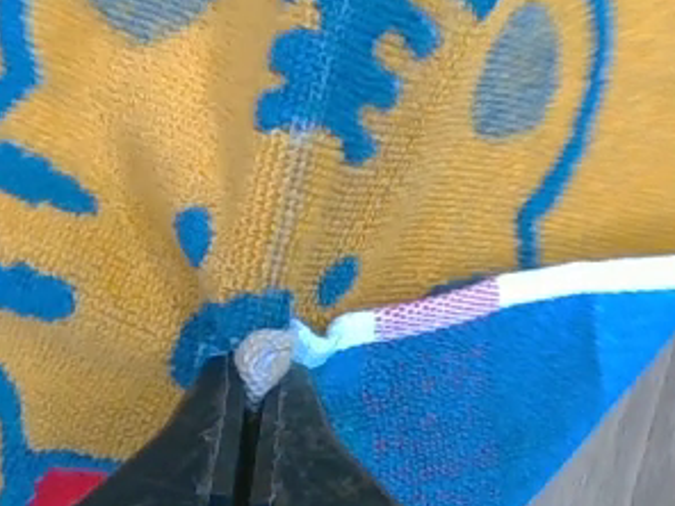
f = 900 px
Operator: How far is the spot at (653,267) from where the picture was taken, in mm? Roughly is fine. Answer in JSON.
Robot: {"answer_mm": 190}
Operator: Depth difference? the spot at (580,459) vs. the spot at (427,347). I need it in mm. Roughly is fine. Answer in JSON.
Robot: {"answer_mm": 44}
Operator: The spot at (580,459) and the spot at (427,347): distance, in mm? Roughly is fine. Answer in JSON.
Robot: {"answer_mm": 68}
Operator: please estimate depth for the spot at (557,292)
I need it in mm. Roughly is fine. Answer in JSON.
Robot: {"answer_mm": 182}
Operator: Given 100 mm, is the spot at (635,295) nearer the camera than that? Answer in JSON.
Robot: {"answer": false}
Operator: depth from camera for the spot at (673,240)
I need it in mm. Roughly is fine. Answer in JSON.
Robot: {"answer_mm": 191}
